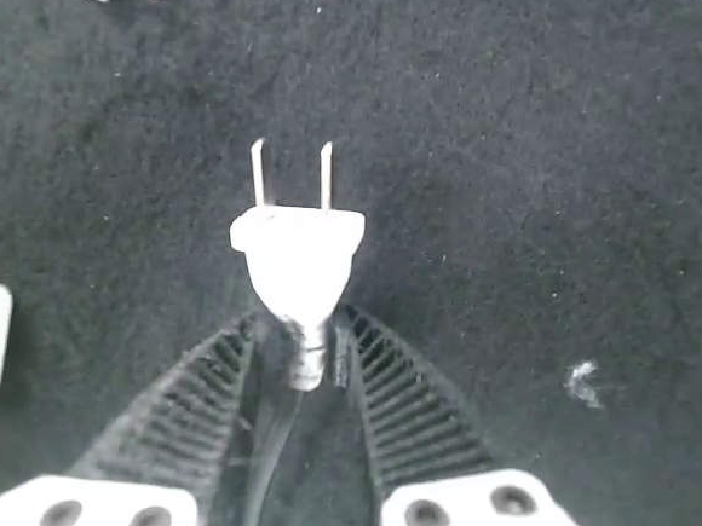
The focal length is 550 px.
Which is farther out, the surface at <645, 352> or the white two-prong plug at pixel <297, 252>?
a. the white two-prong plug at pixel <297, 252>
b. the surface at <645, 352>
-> b
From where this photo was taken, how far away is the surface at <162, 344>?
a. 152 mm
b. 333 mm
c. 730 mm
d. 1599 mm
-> a
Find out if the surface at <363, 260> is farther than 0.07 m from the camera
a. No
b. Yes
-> b
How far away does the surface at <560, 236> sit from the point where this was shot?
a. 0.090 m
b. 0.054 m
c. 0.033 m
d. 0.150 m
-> d
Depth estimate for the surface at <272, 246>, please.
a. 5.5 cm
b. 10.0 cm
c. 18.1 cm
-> b
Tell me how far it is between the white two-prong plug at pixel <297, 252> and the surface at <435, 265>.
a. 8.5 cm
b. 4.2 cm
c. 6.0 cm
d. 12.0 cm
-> c
